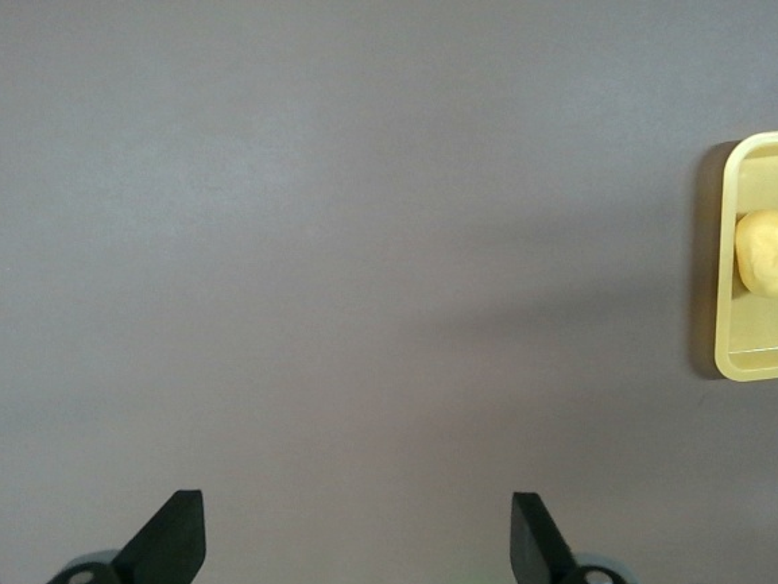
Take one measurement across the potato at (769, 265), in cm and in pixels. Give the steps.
Real size ≈ 8.8 cm
Edge pixels: (769, 211), (769, 297)
Size in the image = 297 - 211 = 86 px
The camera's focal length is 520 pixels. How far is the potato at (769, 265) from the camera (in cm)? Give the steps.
Distance = focal length * real size / size in the image = 520 * 8.8 / 86 = 53.2 cm
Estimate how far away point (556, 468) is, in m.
0.615
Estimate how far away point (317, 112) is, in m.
0.522
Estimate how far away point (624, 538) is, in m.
0.637
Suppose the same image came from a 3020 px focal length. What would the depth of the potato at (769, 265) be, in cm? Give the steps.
Distance = focal length * real size / size in the image = 3020 * 8.8 / 86 = 309.0 cm
